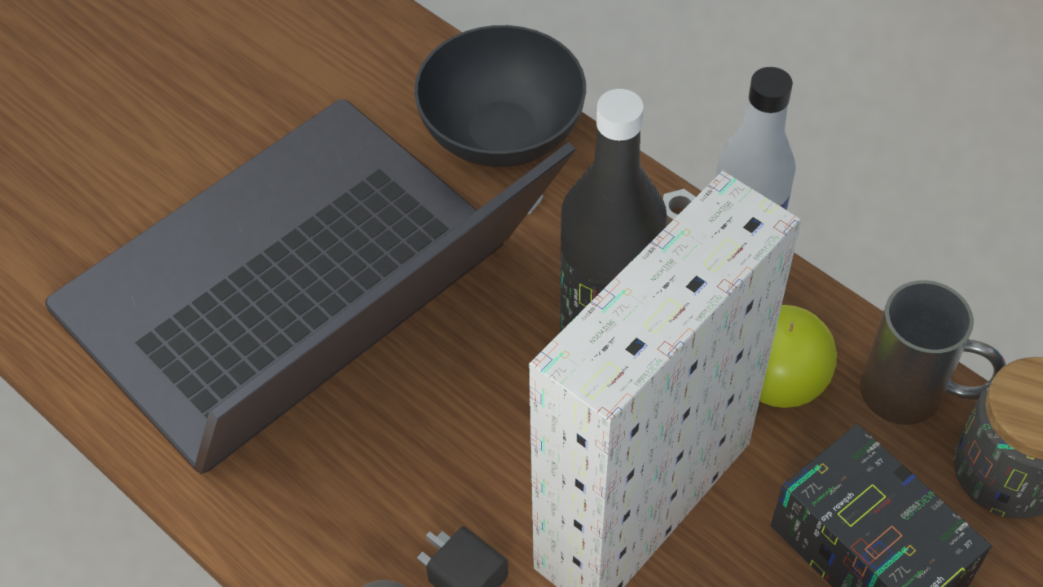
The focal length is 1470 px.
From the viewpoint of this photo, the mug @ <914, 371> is 1.1 m away.
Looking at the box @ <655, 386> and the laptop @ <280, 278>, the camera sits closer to the box.
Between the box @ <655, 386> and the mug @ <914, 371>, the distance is 0.3 m.
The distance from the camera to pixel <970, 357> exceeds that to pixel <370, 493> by 1.0 m.
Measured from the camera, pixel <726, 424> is 1.1 m away.
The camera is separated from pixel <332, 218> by 1.3 m.
